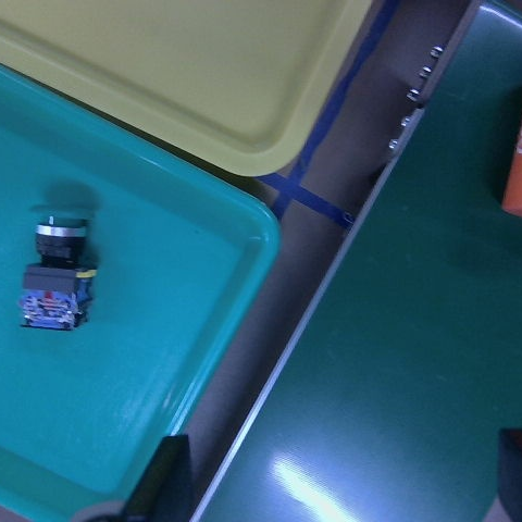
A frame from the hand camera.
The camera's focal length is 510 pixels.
> What's the lateral misalignment of the green tray located at (63, 413) relative to the jaws?
17.7 cm left, approximately.
> how far ahead of the gripper tips is the green tray located at (63, 413) along its axis
18.0 cm or so.
